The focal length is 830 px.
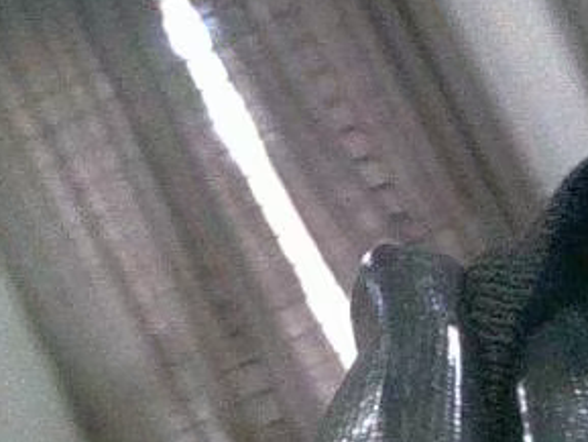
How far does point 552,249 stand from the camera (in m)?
0.07

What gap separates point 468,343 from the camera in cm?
7.5

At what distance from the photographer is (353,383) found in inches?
3.20

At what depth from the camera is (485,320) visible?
76 mm
